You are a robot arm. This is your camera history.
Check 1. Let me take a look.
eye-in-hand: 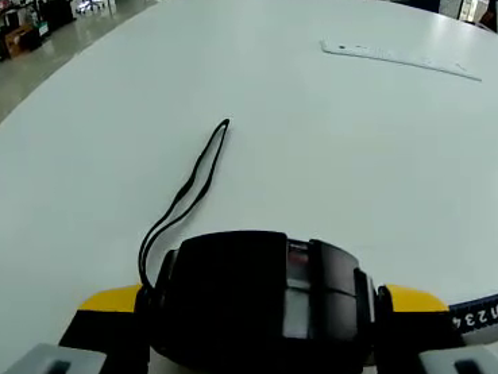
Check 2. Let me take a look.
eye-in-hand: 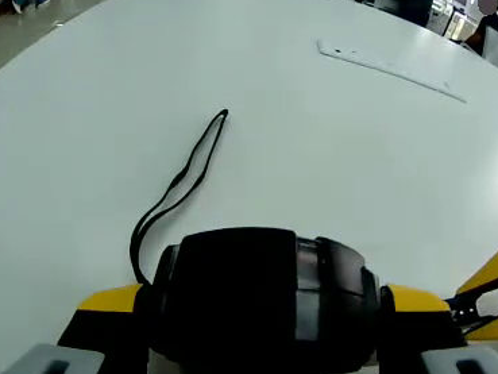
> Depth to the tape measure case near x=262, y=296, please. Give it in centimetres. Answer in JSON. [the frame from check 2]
{"value_cm": 7.2}
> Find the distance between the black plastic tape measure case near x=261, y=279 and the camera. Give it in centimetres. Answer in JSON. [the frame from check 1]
{"value_cm": 7.4}
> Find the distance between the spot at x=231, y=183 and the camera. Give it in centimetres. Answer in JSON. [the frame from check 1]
{"value_cm": 21.0}
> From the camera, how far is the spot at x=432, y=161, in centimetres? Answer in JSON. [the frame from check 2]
{"value_cm": 25.7}
